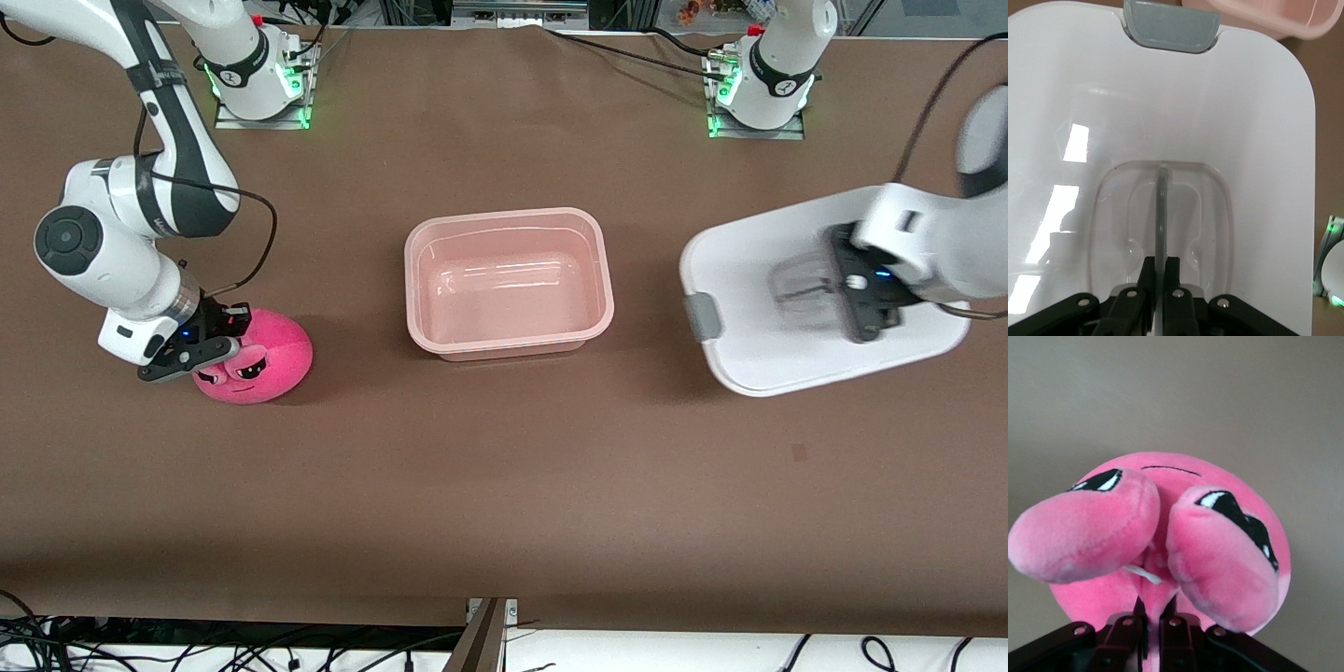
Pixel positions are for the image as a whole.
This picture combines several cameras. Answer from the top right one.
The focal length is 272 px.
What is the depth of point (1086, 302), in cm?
10.9
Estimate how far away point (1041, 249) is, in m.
0.175
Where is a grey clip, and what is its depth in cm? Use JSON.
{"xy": [1170, 27], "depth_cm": 17.8}
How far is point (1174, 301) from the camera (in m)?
0.111
